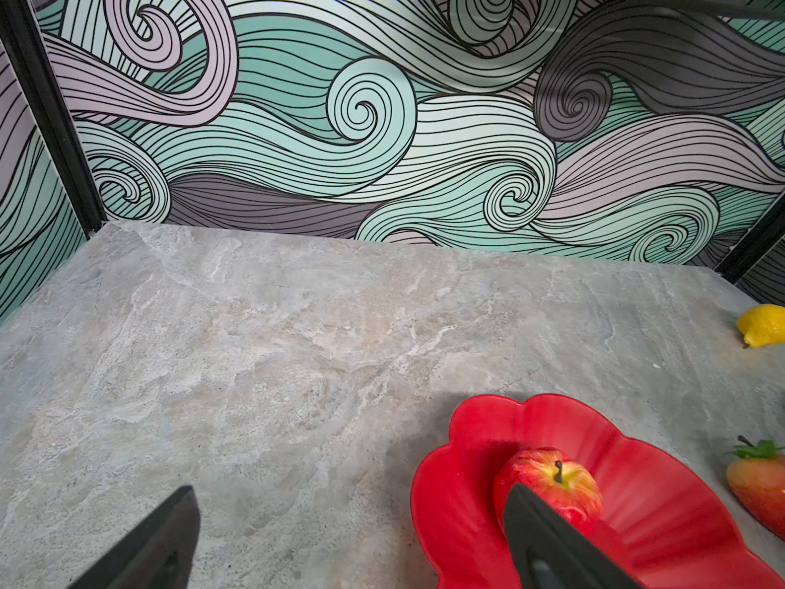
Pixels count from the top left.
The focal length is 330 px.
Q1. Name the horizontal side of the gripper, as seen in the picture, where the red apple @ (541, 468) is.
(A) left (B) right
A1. (B)

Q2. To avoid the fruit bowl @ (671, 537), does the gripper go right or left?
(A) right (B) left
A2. (B)

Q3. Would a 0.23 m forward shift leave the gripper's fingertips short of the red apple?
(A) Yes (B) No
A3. (B)

